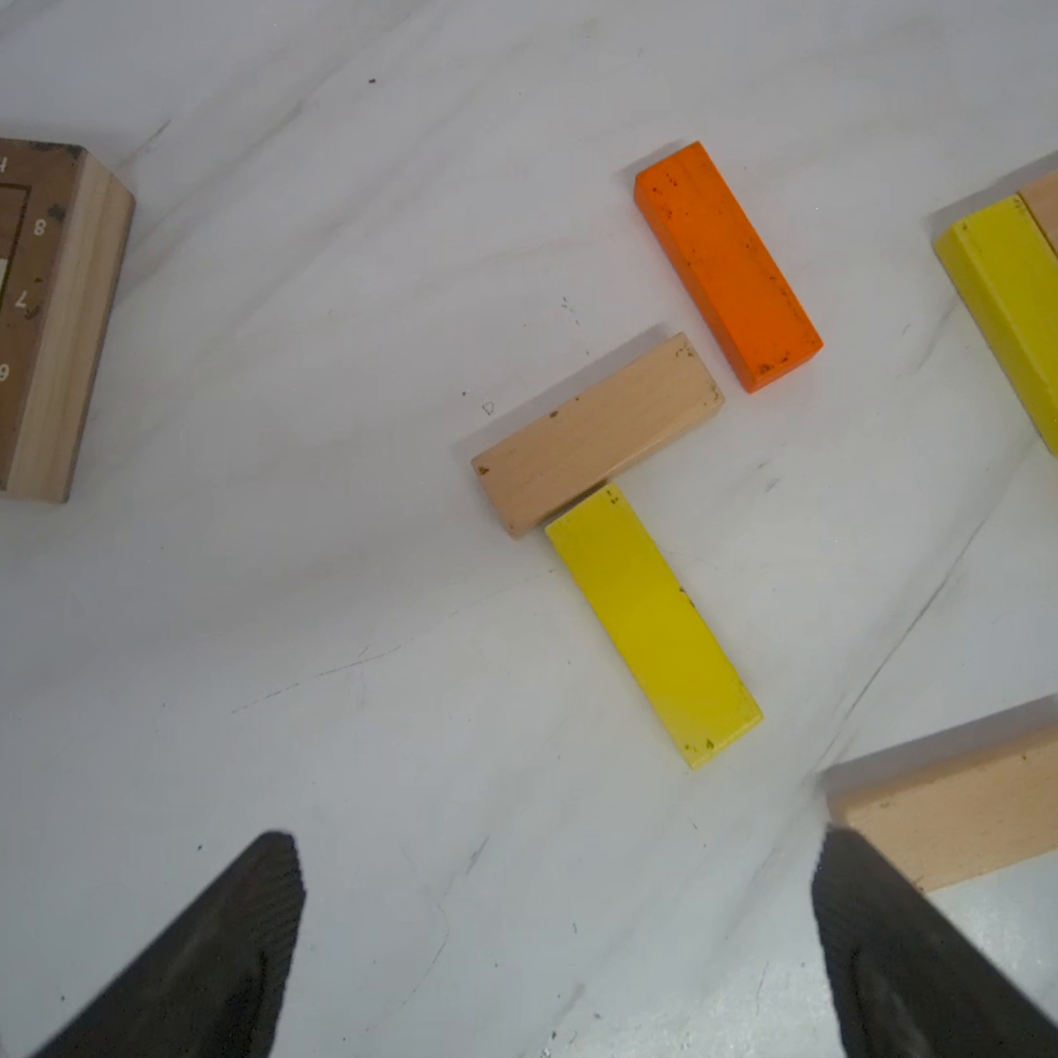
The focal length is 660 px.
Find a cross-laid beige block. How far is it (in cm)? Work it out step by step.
Pixel: (595, 434)
Endpoints: (484, 494), (703, 361)
Span in the image = √((703 − 484)² + (494 − 361)²) = 256 px
True span ≈ 8.9 cm
Distance = focal length × true span / span in the image = 660 × 8.9 / 256 = 22.9 cm
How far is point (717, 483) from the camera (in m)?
0.241
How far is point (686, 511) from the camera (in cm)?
24.0
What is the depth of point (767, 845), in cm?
22.0
